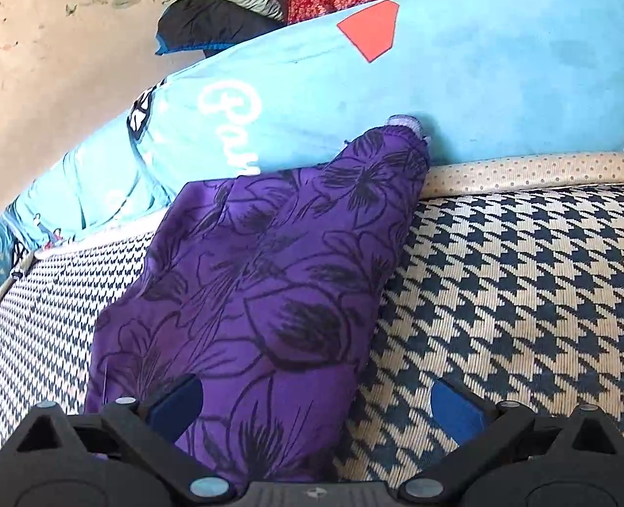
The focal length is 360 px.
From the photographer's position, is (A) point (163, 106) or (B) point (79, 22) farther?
(B) point (79, 22)

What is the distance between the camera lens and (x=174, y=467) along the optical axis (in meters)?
0.058

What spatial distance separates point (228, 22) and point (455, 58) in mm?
1306

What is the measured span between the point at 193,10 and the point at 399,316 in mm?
1515

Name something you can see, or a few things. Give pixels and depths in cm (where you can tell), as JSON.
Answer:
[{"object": "seat cushion", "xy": [534, 297], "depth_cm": 18.5}, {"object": "garment", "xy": [255, 297], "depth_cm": 19.9}, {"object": "patterned wall", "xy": [19, 76]}]

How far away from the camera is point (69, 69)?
116.7cm

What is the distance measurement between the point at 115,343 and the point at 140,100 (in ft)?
1.204

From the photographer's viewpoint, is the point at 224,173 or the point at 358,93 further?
the point at 224,173

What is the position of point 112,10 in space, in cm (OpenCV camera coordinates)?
(-92.2, -117.7, 124.6)

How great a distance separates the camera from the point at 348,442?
17.4 centimetres

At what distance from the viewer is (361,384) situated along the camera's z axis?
0.644ft

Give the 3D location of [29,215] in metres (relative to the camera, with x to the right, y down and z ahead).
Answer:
(-0.745, -0.126, 0.751)

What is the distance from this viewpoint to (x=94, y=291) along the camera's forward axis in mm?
446

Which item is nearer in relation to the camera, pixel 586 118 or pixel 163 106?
pixel 586 118

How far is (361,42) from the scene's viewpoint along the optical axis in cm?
29.4

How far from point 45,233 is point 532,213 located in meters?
0.984

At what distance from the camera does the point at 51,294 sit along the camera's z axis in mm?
542

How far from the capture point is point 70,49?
1147 millimetres
